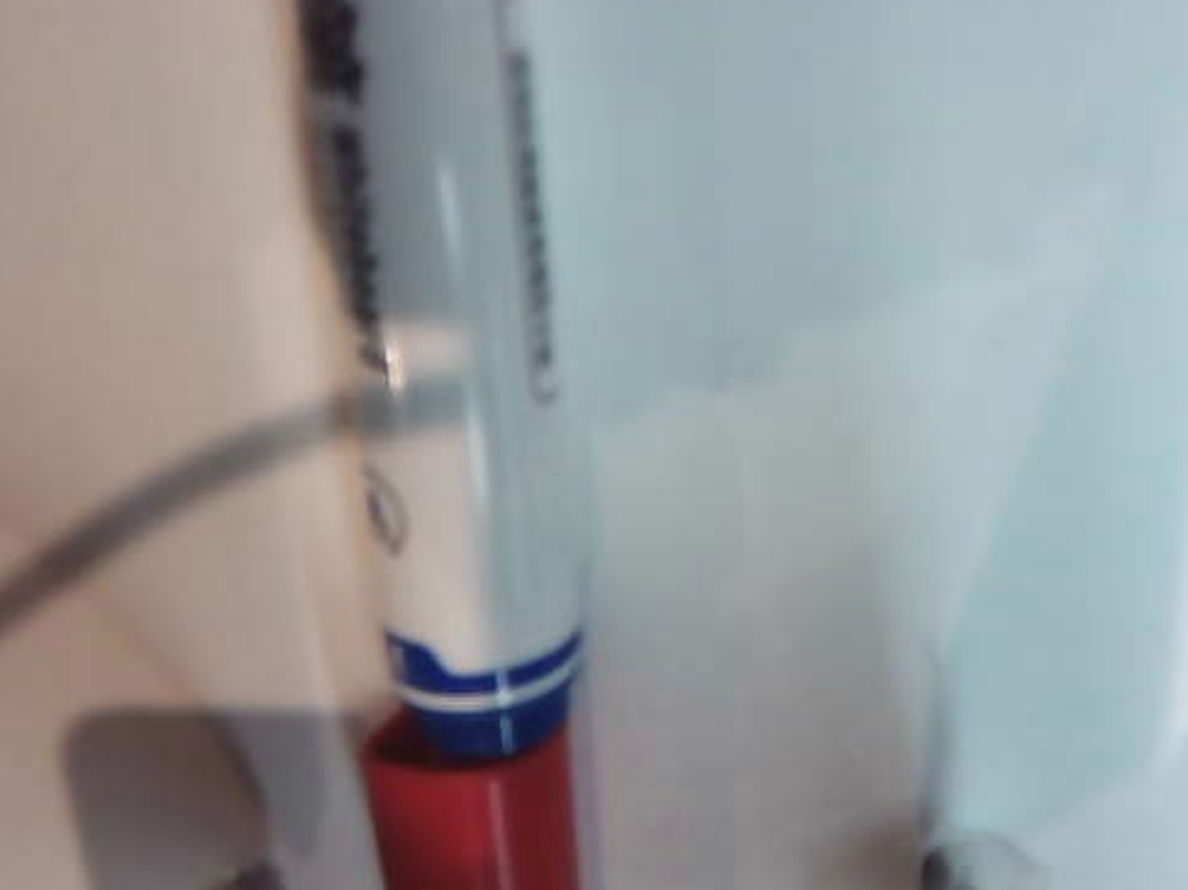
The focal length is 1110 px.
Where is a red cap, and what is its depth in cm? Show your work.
Location: (476, 837)
Edge pixels: (383, 875), (577, 859)
Apparent span = √((577 - 383)² + (875 - 859)²) = 195 px
True span ≈ 1.6 cm
Distance = focal length × true span / apparent span = 1110 × 1.6 / 195 = 9.1 cm
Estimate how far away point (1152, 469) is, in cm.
9.0
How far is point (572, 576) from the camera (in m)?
0.092
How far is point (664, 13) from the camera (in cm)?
8.0
